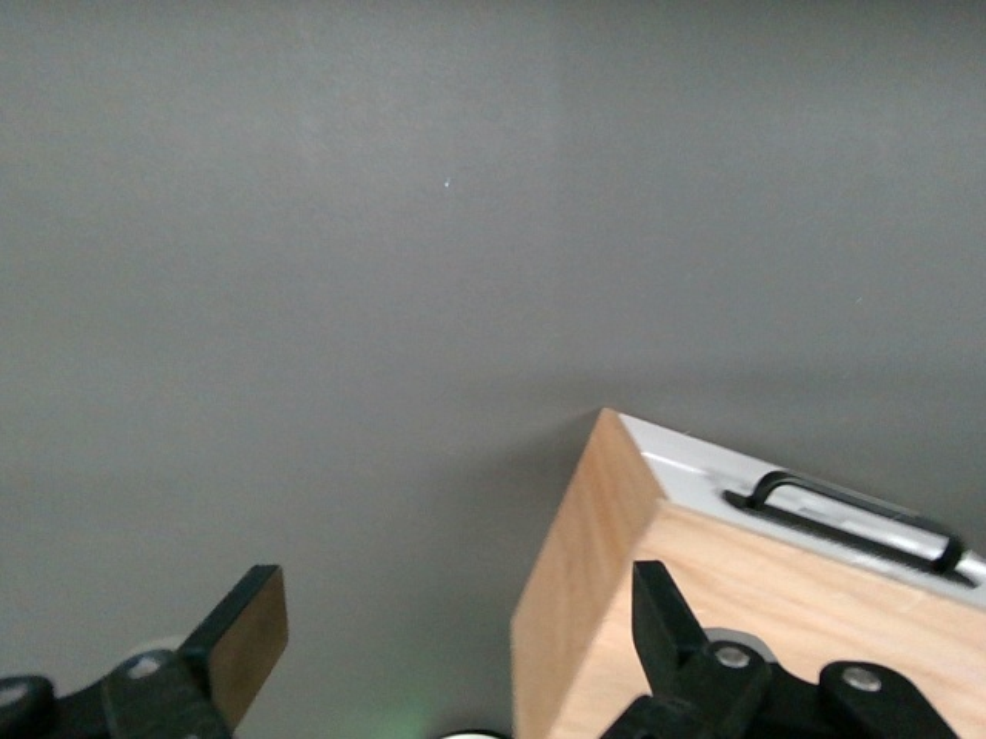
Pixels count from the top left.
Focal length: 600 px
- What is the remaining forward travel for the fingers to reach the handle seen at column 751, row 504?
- 262 mm
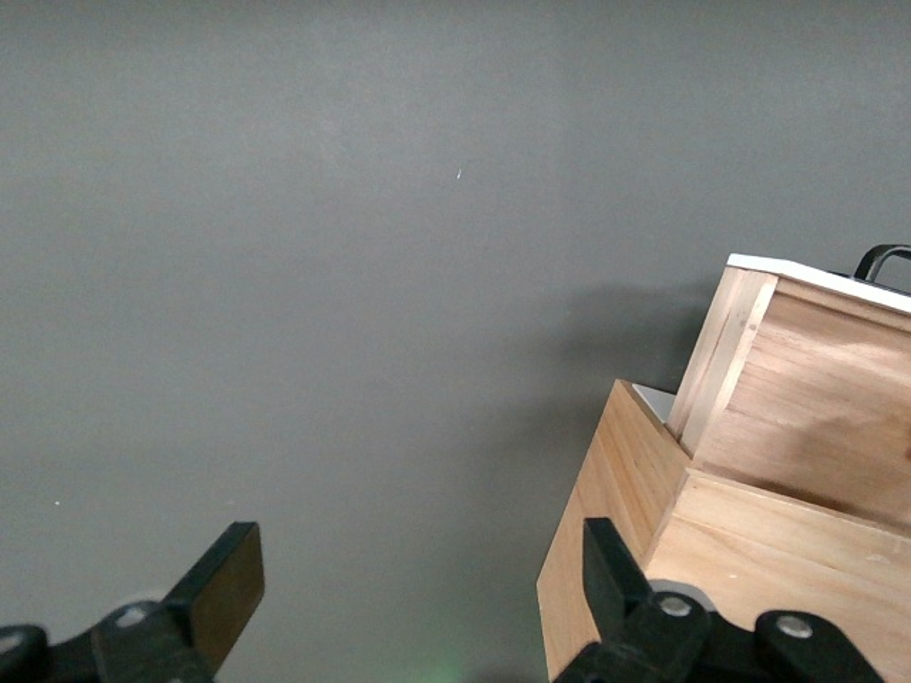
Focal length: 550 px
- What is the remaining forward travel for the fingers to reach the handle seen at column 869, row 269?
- 210 mm
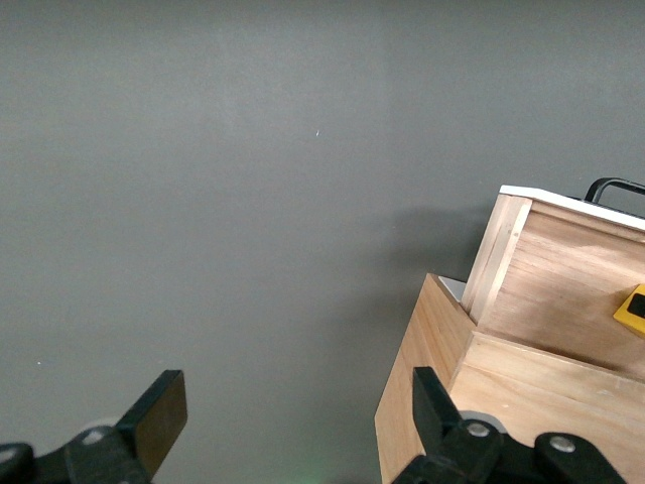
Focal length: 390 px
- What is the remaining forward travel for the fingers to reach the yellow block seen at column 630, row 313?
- 253 mm
